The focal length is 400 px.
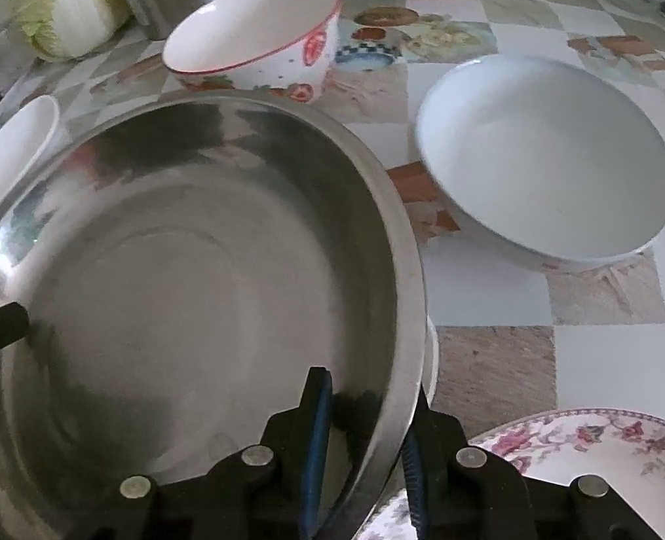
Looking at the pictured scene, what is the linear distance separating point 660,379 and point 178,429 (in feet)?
0.685

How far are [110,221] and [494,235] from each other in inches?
7.16

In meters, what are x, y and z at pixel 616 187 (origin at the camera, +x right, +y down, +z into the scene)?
(0.125, -0.037, 0.143)

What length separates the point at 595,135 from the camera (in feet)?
0.507

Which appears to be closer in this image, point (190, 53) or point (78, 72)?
point (190, 53)

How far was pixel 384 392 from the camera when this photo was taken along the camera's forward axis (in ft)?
0.326

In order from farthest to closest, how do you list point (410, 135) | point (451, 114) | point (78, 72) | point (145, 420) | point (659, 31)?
1. point (78, 72)
2. point (659, 31)
3. point (410, 135)
4. point (451, 114)
5. point (145, 420)

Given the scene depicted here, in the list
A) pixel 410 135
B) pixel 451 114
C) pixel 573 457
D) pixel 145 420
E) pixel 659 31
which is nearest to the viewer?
pixel 573 457

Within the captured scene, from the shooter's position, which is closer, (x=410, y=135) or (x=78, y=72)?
(x=410, y=135)

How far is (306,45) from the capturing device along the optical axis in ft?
0.608

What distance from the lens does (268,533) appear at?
6.4 cm

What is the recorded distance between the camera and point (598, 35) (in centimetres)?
24.0

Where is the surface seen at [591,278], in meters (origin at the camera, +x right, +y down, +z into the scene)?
(0.122, 0.004, 0.162)

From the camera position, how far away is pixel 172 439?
13.7cm

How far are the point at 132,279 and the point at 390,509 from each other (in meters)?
0.146

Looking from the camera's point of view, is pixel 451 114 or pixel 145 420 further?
pixel 451 114

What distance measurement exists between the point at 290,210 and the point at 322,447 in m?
0.106

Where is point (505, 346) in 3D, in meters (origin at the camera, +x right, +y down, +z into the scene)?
(0.073, 0.033, 0.158)

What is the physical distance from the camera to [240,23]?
0.805 ft

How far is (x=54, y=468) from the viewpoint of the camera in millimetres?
134

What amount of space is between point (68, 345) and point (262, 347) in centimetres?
10.3

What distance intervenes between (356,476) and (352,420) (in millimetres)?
29

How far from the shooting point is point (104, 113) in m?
0.299
